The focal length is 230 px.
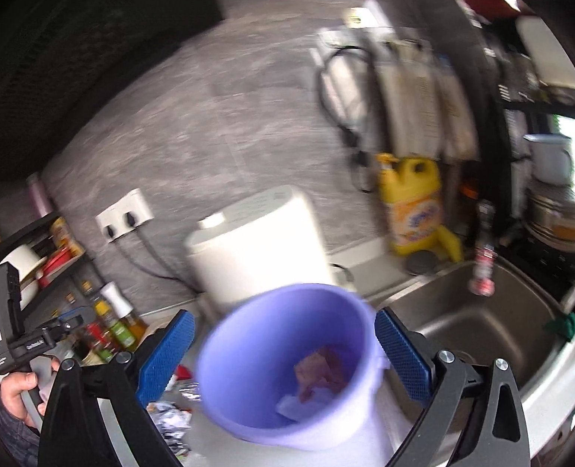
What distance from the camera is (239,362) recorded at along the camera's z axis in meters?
0.256

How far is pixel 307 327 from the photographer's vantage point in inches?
11.62

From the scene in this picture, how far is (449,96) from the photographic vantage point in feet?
1.089

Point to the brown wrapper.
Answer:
[317,376]

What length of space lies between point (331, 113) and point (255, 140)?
0.171 m

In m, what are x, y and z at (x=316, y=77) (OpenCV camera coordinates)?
(0.062, -0.334, 0.402)

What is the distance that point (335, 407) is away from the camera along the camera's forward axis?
125mm

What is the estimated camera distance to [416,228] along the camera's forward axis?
452mm

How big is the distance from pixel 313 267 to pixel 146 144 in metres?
0.458

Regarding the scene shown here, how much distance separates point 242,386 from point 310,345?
0.118m

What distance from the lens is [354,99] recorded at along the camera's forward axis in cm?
41.9

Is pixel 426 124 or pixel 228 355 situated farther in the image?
pixel 426 124

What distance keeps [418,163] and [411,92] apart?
0.511ft

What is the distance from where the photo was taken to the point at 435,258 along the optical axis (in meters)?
0.426

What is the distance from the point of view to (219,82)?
15.52 inches

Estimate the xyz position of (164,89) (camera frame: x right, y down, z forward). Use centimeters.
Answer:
(-27.3, -32.8, 38.4)

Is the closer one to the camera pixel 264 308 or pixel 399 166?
pixel 264 308
